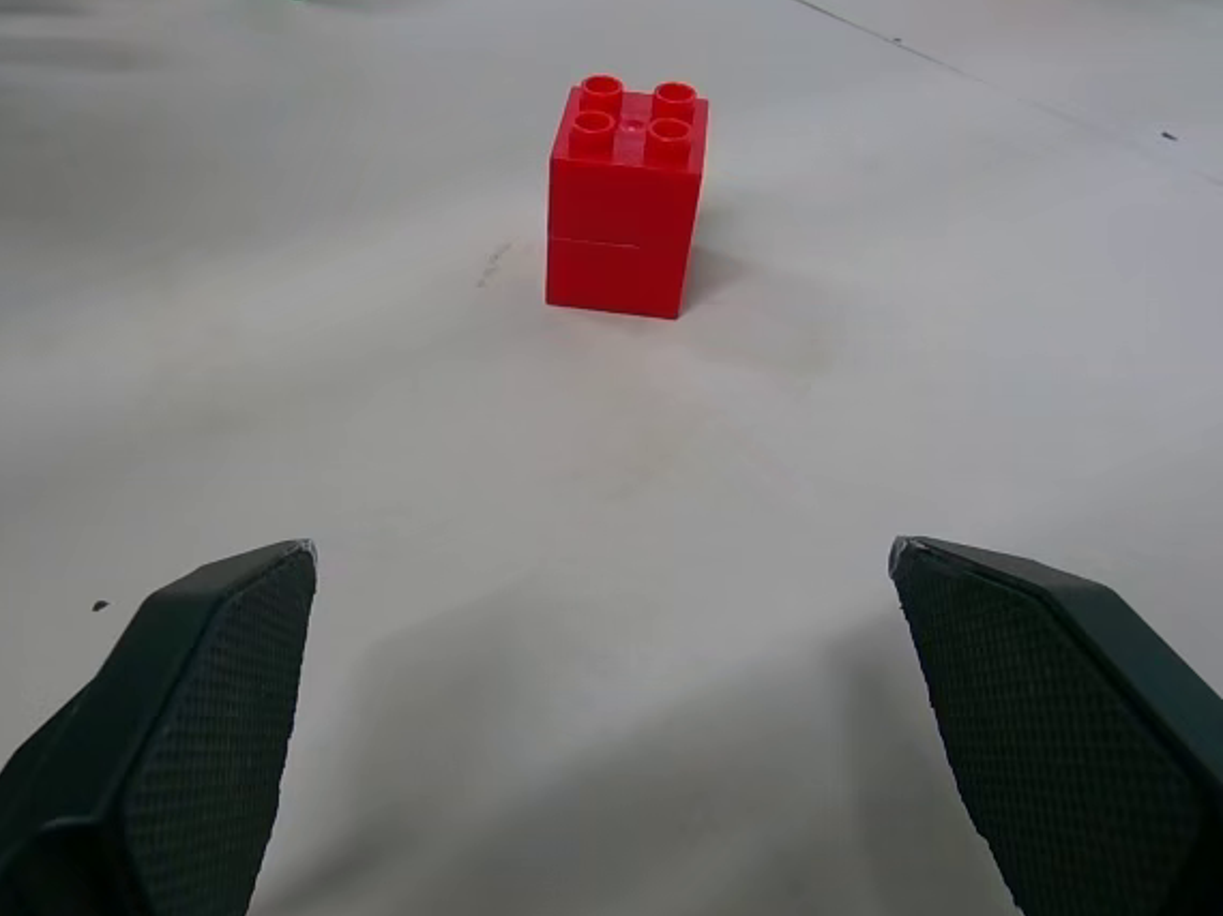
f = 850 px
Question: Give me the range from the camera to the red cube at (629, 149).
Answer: About 178 mm.

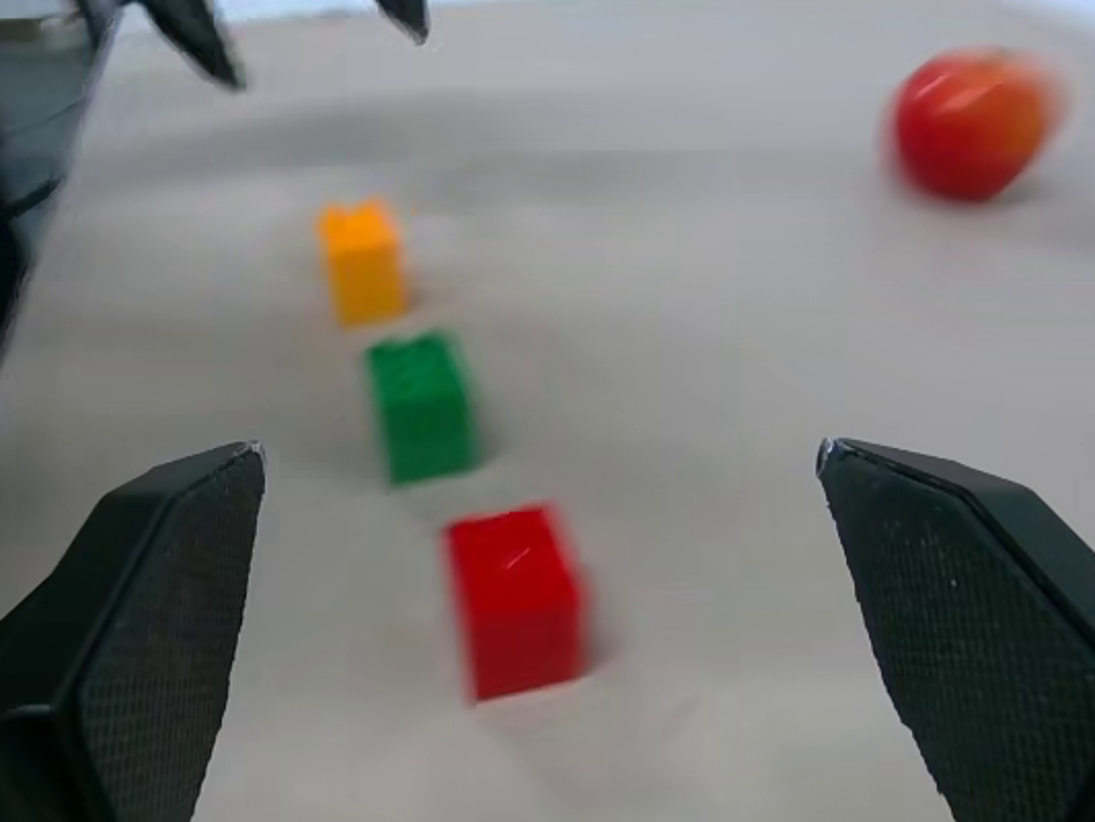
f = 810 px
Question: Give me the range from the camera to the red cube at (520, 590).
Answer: About 181 mm.

